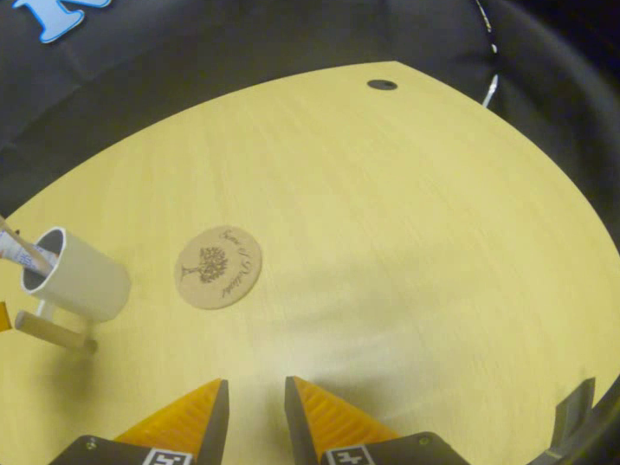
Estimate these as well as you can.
[request] Compute the depth of the coaster near (220, 267) in camera coordinates. Report lengths in cm. Just the number.
[reply] 25.7
[request] Find the distance between the cup near (85, 281) and the handle near (55, 332). Report lengths in cm. Just the number.
[reply] 7.1
[request] If I drew a straight line from pixel (355, 84) to the coaster near (220, 267), how long would it be in cm? Just the number.
[reply] 45.4
[request] The handle near (55, 332) — depth in cm? Just the number.
[reply] 16.5
[request] Is the camera more than 20 cm away from pixel (355, 84)?
[reply] Yes
[request] How far away from the viewer does the cup near (85, 281) sit in cm? Just the number.
[reply] 19.4
[request] How far into the scene is pixel (79, 278), counting from the camera in cm? Just the number.
[reply] 18.7
